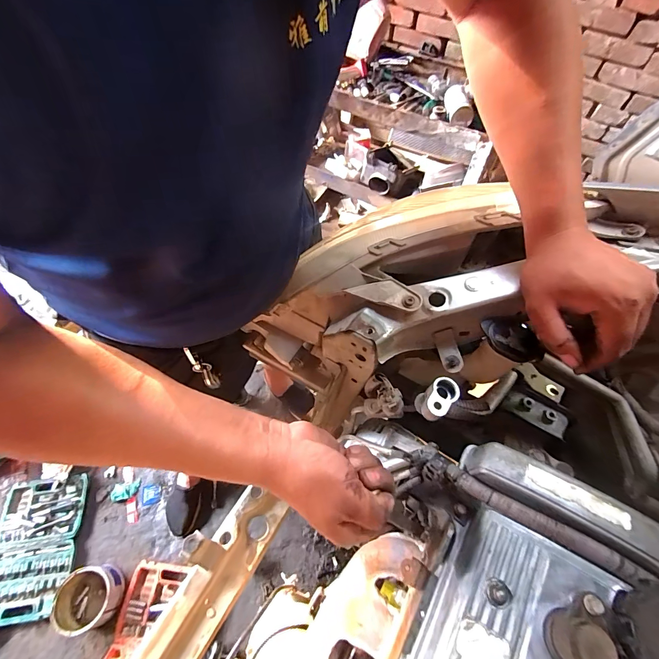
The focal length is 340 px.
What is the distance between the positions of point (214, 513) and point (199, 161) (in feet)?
4.038

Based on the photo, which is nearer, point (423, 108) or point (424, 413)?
point (424, 413)

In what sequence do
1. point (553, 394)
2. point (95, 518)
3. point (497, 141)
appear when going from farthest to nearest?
point (95, 518), point (553, 394), point (497, 141)

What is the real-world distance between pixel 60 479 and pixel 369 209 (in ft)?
5.686

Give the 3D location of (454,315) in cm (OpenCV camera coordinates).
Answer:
(13.5, -1.6, 37.2)

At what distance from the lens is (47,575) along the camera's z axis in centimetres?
105.1

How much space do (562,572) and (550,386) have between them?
205mm

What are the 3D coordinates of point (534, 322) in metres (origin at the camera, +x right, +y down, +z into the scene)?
(0.195, -0.006, 0.327)

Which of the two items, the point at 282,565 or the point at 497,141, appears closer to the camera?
the point at 497,141

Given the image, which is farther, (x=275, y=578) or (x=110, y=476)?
(x=110, y=476)

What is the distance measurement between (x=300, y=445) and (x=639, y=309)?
0.306 metres

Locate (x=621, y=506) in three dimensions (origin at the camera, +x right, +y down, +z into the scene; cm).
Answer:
(26.1, 15.8, 30.7)

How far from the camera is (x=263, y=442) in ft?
0.973

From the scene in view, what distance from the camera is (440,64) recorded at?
3.915ft

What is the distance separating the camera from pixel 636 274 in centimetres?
29.7

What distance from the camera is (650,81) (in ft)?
3.844

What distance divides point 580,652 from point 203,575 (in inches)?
24.94

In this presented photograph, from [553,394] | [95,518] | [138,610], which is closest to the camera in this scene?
[553,394]

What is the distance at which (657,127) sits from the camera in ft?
3.978

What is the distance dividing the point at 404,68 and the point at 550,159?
121.6cm

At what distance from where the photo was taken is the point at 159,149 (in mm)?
206

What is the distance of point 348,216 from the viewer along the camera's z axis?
1.848 meters

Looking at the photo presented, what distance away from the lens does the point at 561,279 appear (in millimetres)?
314
